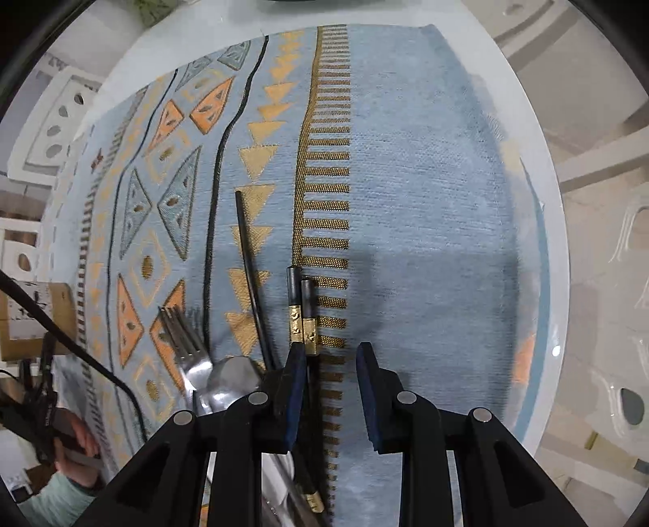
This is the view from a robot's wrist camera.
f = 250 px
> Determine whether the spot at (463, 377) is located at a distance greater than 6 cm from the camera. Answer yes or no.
Yes
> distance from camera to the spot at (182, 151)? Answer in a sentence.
I'd estimate 16.4 cm.
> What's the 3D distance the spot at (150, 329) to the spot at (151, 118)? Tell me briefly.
roughly 23.6 cm
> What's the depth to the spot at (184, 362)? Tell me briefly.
14.3 cm.
